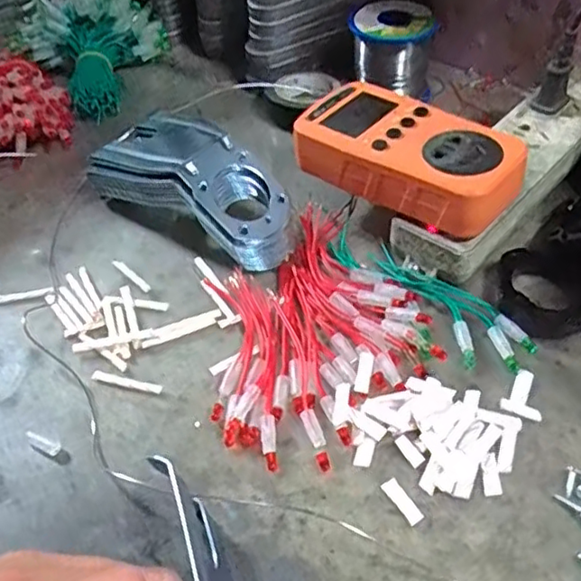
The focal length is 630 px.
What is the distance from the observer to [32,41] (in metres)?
0.497

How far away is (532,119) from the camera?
412mm

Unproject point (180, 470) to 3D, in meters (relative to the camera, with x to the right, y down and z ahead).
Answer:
(-0.053, 0.087, 0.305)

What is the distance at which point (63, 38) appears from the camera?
506mm

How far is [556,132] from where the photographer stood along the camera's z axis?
1.312 feet

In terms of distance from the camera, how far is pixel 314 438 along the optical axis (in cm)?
30.8

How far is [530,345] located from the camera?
335mm

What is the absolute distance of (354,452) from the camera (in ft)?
0.991

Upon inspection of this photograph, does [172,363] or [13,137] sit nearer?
[172,363]

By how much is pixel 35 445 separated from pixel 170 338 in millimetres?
89

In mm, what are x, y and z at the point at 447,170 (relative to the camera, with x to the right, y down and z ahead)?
(82, -63, 334)

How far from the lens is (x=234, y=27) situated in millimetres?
510

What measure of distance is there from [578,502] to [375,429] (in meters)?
0.093

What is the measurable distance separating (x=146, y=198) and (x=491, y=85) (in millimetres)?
288

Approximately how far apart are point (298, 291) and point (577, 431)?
161 millimetres

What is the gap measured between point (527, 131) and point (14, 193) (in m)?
0.355

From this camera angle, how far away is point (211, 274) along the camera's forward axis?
1.257ft

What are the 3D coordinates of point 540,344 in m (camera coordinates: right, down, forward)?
(0.132, 0.028, 0.336)

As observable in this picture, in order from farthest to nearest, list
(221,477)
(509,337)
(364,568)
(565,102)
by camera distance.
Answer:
(565,102), (509,337), (221,477), (364,568)

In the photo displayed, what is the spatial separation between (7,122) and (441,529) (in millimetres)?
389

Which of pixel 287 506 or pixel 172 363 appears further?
pixel 172 363

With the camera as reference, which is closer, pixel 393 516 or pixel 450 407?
pixel 393 516

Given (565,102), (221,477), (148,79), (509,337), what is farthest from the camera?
(148,79)
